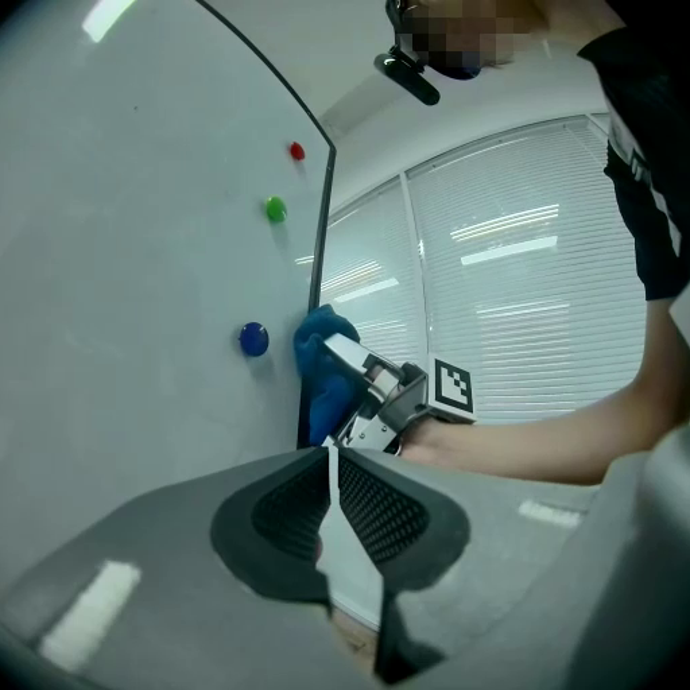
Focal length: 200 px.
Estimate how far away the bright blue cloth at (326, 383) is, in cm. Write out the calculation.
True size ≈ 15.3 cm
Edges: (326, 305), (326, 435)
Size in the image = 435 - 305 = 130 px
Distance = focal length × true size / size in the image = 200 × 15.3 / 130 = 23.5 cm
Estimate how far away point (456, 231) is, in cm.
69.1
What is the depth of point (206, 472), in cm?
14.1
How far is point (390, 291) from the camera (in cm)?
84.9
